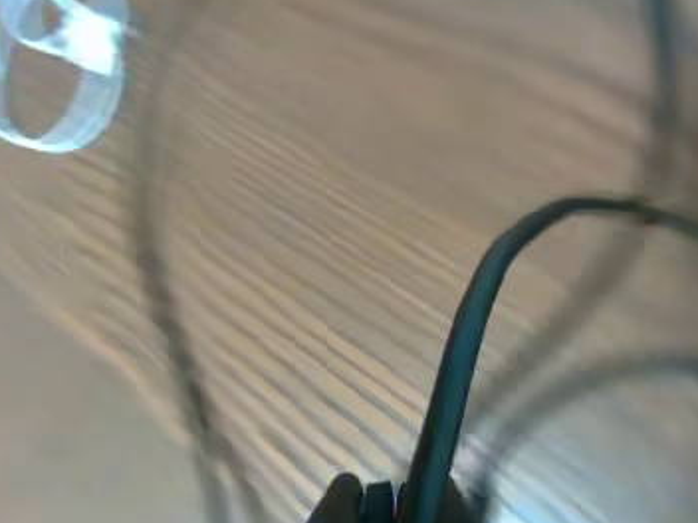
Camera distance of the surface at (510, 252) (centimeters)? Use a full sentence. From where the picture was taken, the surface at (510, 252) is about 22.8 centimeters away.
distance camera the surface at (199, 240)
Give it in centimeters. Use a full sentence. The surface at (199, 240) has a depth from the camera of 29.6 centimeters.
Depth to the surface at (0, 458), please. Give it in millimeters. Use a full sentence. Seen from the camera, the surface at (0, 458) lies at a depth of 331 millimeters.
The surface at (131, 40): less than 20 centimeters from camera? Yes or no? no
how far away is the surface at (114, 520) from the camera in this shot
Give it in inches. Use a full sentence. The surface at (114, 520) sits 11.5 inches from the camera.
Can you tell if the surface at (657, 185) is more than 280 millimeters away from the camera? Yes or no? no
